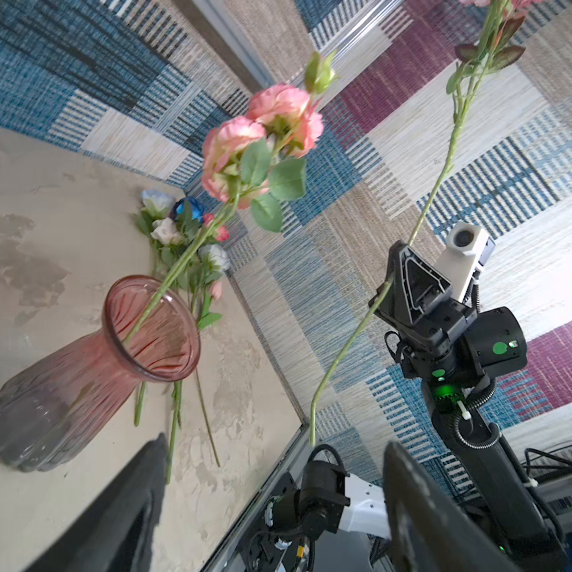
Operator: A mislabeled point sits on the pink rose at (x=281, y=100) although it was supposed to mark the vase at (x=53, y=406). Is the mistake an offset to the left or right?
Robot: Right.
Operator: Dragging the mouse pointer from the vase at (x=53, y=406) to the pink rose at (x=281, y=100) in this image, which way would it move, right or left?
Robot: Right.
